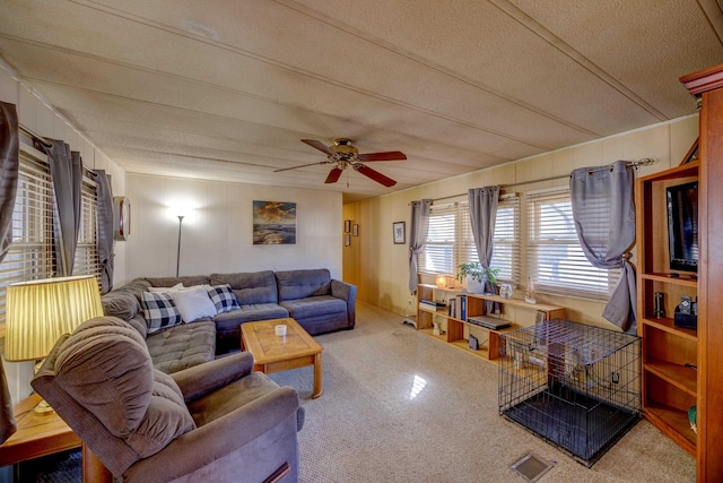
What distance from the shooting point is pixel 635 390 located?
2.41 meters

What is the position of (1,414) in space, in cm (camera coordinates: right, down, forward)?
(-147, 71, 116)

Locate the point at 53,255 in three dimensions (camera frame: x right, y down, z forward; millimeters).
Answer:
(-2174, 96, 2008)

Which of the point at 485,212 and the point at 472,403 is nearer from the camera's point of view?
the point at 472,403

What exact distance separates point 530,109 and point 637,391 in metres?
2.48

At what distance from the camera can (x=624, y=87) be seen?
6.02ft

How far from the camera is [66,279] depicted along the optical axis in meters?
1.41

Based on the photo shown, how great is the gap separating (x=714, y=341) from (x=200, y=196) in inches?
214

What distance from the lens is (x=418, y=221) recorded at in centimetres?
480

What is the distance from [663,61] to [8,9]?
316 cm

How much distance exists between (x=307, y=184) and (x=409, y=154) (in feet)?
7.35

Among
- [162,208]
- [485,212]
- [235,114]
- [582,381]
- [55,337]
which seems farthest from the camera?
[162,208]

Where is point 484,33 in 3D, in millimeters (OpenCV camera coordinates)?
(585, -992, 1357)

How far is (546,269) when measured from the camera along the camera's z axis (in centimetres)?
314

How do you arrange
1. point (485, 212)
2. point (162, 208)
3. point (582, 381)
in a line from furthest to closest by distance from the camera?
point (162, 208) → point (485, 212) → point (582, 381)

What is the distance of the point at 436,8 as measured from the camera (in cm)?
121

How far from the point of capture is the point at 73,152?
7.27ft

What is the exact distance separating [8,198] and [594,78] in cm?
327

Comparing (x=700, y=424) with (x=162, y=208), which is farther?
(x=162, y=208)

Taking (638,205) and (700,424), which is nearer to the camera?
(700,424)

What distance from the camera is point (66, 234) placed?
2035 millimetres

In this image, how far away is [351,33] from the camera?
1.35m

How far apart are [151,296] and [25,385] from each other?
1.73 metres
